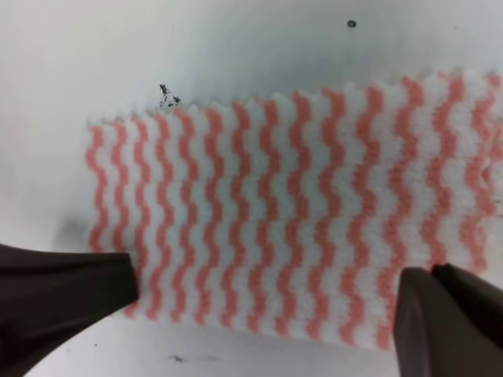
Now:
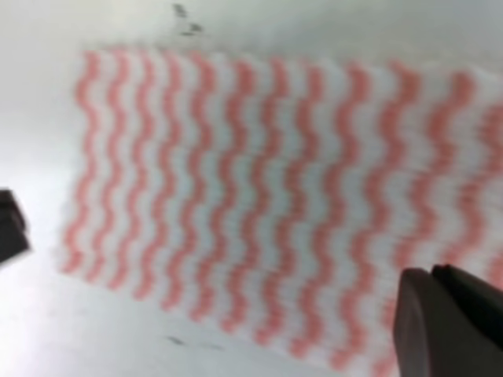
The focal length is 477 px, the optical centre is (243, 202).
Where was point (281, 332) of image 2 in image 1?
[275, 318]
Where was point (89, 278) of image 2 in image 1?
hidden
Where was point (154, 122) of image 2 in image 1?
[151, 168]
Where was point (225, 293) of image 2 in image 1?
[224, 294]
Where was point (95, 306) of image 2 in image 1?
[115, 337]
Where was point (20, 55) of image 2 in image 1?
[38, 140]
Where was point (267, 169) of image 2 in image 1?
[243, 185]
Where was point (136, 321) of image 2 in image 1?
[152, 341]
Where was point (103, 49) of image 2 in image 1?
[105, 122]
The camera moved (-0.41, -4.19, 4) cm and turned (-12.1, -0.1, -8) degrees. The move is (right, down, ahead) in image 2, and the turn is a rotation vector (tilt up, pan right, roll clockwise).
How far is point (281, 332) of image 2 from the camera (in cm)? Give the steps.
Same point in image 1: (275, 318)
Lens distortion: small
With the camera's turn undone = (275, 318) rotated by (12.1, 0.1, 8) degrees = (266, 219)
Shift in y = 219 − 332 = -113 px
Pixels from centre = 219 − 202 = 17 px
Depth = (focal length × move down − pixels from centre × move ahead) ÷ shift = (477 × (-4.19) − 17 × 4) ÷ (-113) = (-1998.63 − 68) ÷ (-113) = -2066.63 ÷ (-113) = 18.3 cm
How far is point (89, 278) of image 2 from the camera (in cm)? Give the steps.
Same point in image 1: hidden, so can't triangulate
Depth ≈ 22.3 cm
